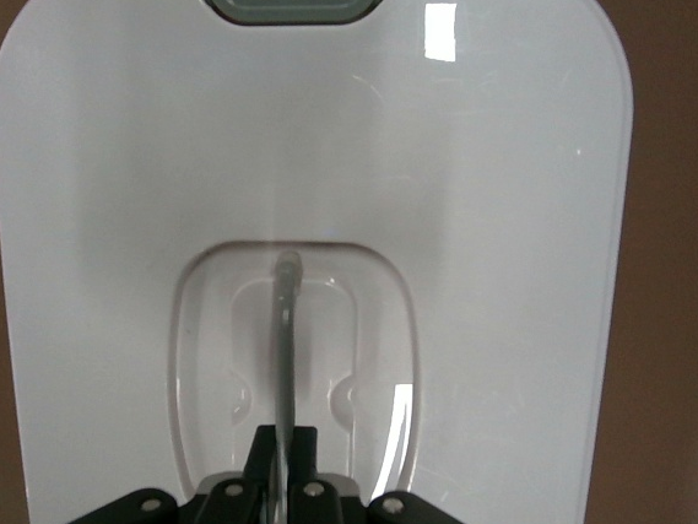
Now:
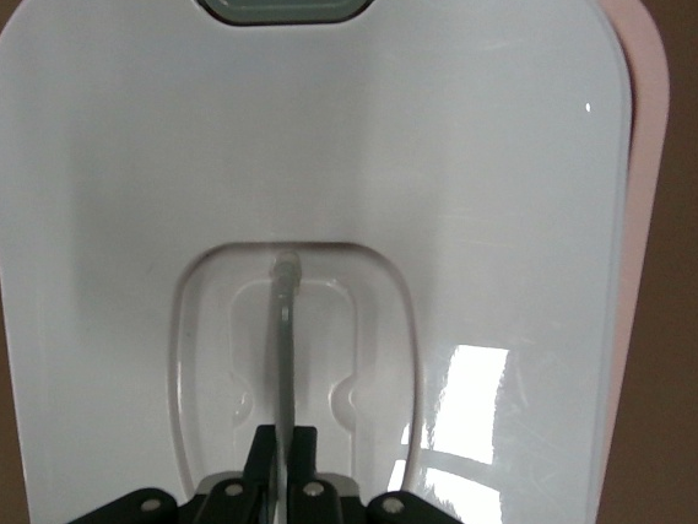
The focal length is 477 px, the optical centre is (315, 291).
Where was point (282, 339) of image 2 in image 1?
moved
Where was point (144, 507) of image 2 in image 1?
on the gripper
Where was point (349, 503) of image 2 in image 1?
on the gripper
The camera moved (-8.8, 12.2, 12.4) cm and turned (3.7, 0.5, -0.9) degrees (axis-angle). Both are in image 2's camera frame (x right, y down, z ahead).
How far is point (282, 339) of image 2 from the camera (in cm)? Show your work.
Match in image 1: it moved, so can't triangulate
Depth ≈ 17.4 cm
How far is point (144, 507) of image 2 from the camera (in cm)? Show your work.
Match in image 1: it moves with the camera, so can't triangulate
Depth ≈ 10.9 cm
